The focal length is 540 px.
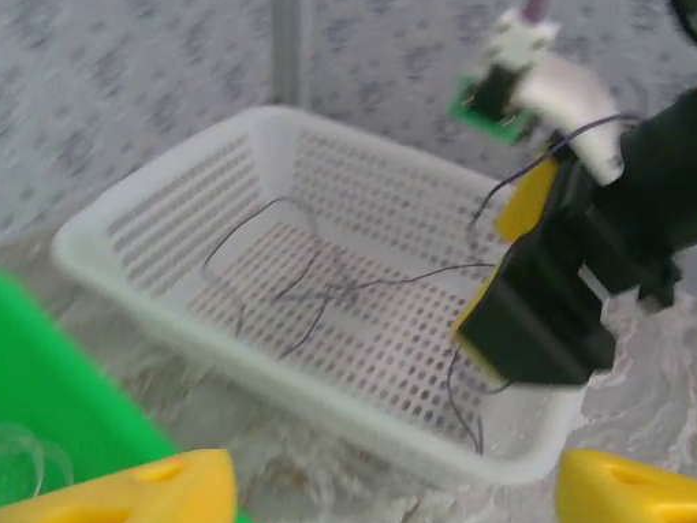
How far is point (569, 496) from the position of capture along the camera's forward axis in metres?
0.084

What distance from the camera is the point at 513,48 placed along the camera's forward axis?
192 mm

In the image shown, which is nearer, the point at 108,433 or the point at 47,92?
the point at 108,433

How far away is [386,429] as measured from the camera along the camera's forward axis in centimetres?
27.8

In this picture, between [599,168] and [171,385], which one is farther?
[171,385]

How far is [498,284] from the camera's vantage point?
0.666 feet

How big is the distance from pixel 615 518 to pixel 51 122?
58.3cm

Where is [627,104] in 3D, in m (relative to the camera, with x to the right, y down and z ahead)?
(0.291, -0.164, 0.541)

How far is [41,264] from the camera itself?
0.493m

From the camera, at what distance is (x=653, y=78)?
0.515 metres

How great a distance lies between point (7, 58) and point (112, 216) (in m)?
0.195

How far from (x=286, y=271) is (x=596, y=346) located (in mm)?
335

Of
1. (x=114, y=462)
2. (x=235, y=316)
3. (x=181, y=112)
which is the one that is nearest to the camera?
(x=114, y=462)

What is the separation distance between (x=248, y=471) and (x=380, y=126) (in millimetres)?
512

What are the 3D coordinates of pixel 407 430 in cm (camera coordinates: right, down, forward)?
(3.1, 8.9, 27.8)

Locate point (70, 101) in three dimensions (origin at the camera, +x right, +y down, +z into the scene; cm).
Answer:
(-26.6, -15.3, 53.5)

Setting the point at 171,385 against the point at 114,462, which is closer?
the point at 114,462

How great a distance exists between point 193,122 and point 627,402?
1.877ft

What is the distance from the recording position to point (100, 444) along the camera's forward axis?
29.4 cm

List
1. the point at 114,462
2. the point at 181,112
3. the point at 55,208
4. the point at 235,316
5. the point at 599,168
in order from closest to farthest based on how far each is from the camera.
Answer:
1. the point at 599,168
2. the point at 114,462
3. the point at 235,316
4. the point at 55,208
5. the point at 181,112

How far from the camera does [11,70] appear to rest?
48.0 cm

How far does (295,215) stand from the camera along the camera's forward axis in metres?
0.552

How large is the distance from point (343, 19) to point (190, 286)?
1.346 ft
